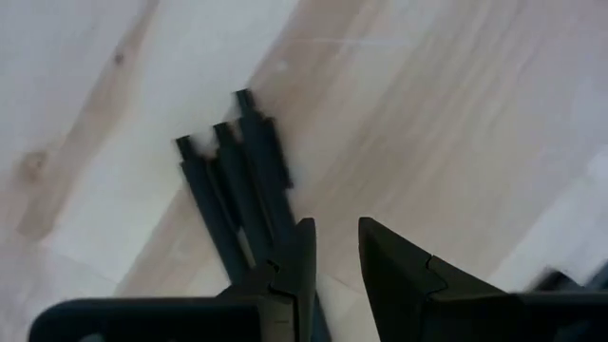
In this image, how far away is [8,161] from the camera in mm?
120

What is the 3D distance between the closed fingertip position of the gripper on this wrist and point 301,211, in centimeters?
2.7

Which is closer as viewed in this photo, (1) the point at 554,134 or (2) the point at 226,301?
(2) the point at 226,301

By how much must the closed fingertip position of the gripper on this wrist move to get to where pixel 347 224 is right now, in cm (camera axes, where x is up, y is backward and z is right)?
(-0.3, -2.8, 0.8)

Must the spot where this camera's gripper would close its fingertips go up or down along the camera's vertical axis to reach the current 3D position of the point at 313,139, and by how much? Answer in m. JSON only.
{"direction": "up", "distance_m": 0.034}

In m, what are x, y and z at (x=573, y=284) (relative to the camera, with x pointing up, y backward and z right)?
(-0.054, -0.149, 0.131)

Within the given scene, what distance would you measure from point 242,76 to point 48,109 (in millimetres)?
75

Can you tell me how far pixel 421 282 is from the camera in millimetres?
62

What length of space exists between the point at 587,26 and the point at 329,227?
136 millimetres

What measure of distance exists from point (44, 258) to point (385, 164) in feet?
0.495

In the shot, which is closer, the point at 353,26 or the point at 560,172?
the point at 353,26

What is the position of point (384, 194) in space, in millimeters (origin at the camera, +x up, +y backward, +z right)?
(-9, -135, 34)

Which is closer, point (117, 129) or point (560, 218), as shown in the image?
point (117, 129)

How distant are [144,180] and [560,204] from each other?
18.7 centimetres

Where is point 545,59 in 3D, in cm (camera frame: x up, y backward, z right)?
(4.8, -12.8, 10.1)

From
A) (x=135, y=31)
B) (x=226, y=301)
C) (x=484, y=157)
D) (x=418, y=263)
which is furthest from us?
(x=484, y=157)

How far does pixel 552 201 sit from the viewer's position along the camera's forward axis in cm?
14.3

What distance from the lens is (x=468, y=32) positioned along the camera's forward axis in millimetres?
123

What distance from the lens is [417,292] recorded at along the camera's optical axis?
2.41 inches

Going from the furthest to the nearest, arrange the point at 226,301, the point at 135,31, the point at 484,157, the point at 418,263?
the point at 484,157, the point at 135,31, the point at 418,263, the point at 226,301

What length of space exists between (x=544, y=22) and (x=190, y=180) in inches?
6.22

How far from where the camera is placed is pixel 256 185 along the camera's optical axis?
5.02 inches

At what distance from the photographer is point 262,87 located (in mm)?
121

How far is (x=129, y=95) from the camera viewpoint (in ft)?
0.387

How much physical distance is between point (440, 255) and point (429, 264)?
0.276 ft

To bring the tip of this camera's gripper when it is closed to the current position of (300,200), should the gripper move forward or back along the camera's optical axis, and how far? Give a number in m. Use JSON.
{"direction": "forward", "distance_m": 0.023}

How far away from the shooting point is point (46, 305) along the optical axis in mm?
134
